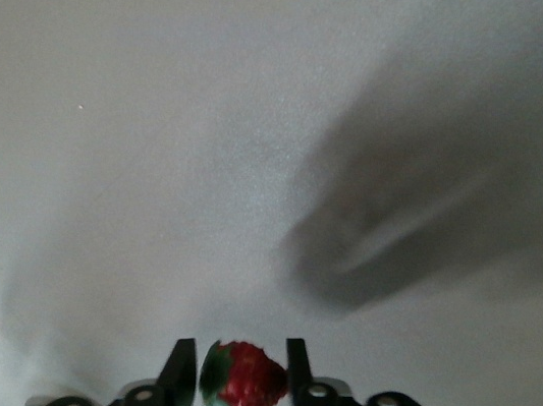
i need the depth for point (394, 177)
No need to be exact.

It's roughly 14cm from the lens.

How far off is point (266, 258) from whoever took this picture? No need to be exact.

18cm or so.

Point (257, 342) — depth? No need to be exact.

It's 21cm away.

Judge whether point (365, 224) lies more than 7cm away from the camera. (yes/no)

Yes.

